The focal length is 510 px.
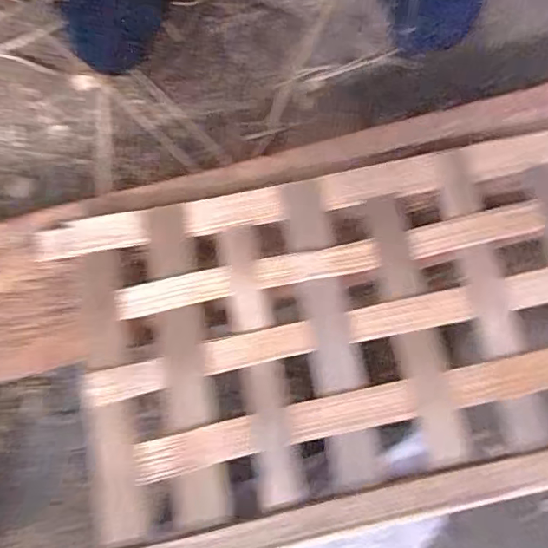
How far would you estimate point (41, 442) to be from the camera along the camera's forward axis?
405 millimetres

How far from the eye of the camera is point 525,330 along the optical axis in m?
0.333

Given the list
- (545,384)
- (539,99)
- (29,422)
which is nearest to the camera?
(545,384)

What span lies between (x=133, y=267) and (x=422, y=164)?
21.9 cm

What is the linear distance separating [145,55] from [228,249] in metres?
0.200

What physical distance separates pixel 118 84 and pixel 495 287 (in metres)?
0.343

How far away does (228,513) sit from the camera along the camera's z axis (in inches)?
12.89

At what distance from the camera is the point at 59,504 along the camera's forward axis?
401 millimetres

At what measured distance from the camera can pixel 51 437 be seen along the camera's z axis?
407 mm

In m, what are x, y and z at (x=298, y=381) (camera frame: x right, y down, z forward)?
(0.018, 0.069, 0.338)

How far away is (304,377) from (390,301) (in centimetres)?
7.8

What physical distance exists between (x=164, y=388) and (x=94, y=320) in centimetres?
6.9

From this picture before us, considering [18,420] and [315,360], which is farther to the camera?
[18,420]

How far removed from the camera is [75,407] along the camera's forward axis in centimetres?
41.4

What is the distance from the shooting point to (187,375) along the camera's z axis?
0.342 metres

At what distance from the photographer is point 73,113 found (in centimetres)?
43.4

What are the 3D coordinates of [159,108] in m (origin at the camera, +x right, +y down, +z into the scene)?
(-0.095, -0.141, 0.429)

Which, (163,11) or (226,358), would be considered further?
(163,11)

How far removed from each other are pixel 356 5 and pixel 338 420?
1.128ft

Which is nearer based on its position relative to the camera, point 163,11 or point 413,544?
point 413,544

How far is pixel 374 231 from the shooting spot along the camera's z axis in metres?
0.353

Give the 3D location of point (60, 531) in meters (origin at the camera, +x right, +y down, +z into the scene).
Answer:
(-0.155, 0.188, 0.399)

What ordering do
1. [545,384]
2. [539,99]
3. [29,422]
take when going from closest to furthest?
[545,384] < [539,99] < [29,422]
